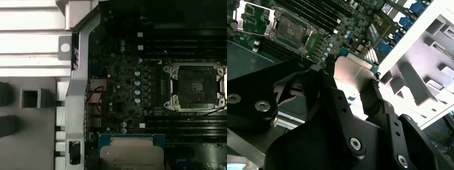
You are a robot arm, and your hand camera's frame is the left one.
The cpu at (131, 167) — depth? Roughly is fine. 0.15 m from the camera.
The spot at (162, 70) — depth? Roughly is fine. 0.35 m from the camera.
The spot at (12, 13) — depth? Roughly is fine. 0.39 m from the camera.
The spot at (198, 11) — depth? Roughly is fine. 0.28 m from the camera.
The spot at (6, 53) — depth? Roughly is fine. 0.38 m from the camera.
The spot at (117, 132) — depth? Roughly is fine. 0.35 m from the camera.
